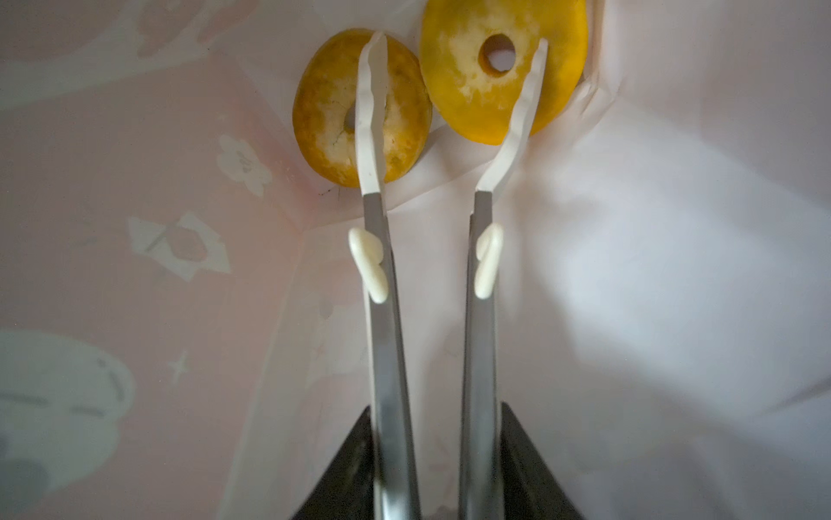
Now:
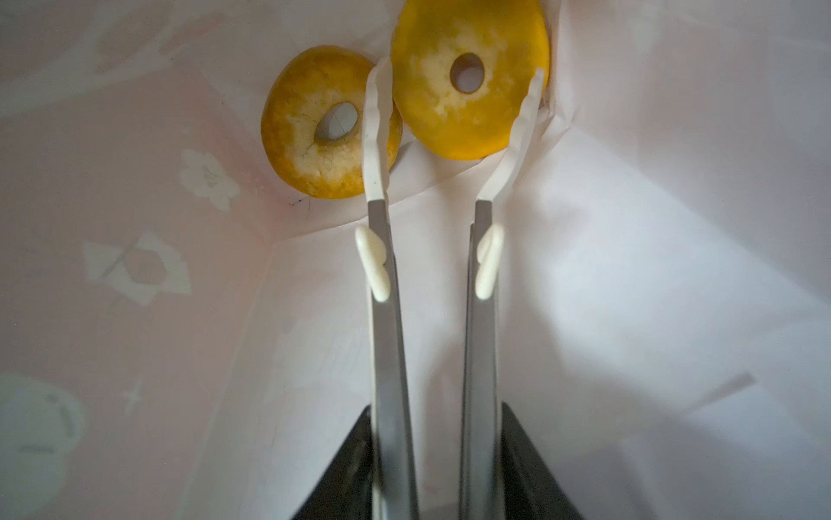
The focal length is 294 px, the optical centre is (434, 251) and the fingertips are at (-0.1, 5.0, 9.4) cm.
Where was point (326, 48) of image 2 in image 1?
[356, 31]
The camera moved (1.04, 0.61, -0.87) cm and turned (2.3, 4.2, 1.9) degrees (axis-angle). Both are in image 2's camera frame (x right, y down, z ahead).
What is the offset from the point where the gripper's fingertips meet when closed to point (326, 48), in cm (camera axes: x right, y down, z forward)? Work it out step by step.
In image 1: (356, 31)
Lens distortion: small
Without the rotation = (356, 31) rotated by (-2.3, -4.2, -1.9) degrees = (328, 47)
Disparity in x = 328 - 326 = 2 px, too small to triangulate
Depth ~ 17.8 cm
Right of the camera ~ -6.6 cm
Down from the camera ~ -11.6 cm
From the fingertips = (right, down, depth) - fingertips = (-6.6, -11.6, 17.8) - (-0.1, 5.0, 9.4) = (-6.5, -16.6, 8.4) cm
Would closing now pinch that exact spot? no
